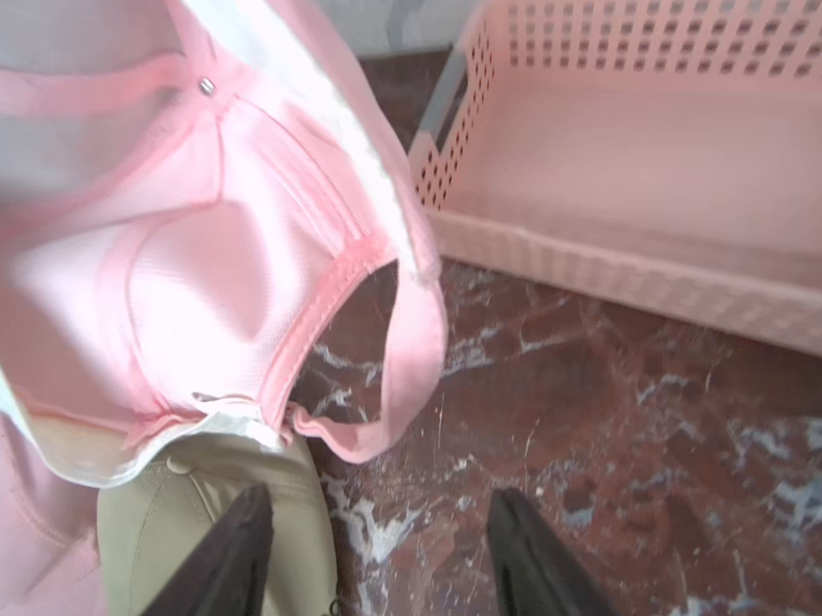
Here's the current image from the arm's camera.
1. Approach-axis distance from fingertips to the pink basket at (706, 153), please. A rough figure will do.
Roughly 26 cm.
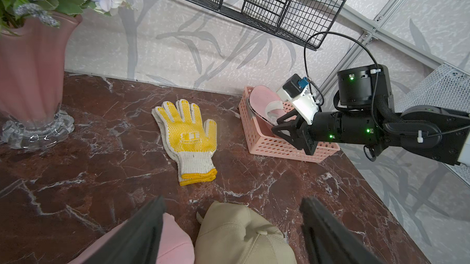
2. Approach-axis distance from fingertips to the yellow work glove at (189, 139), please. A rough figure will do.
Roughly 29 cm.
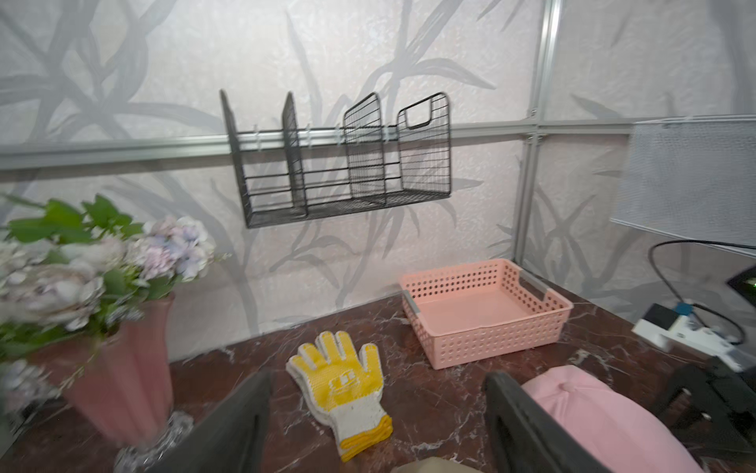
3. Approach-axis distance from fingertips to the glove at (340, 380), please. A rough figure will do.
Roughly 24 cm.
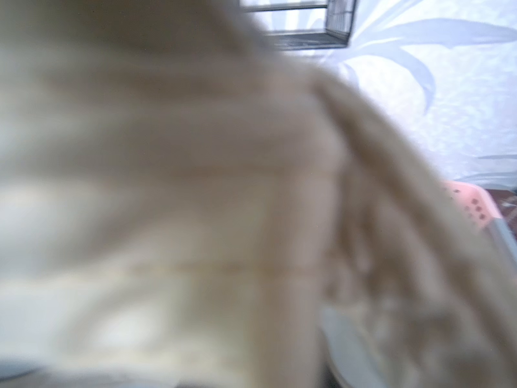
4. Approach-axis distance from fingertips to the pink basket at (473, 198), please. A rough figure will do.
Roughly 24 cm.
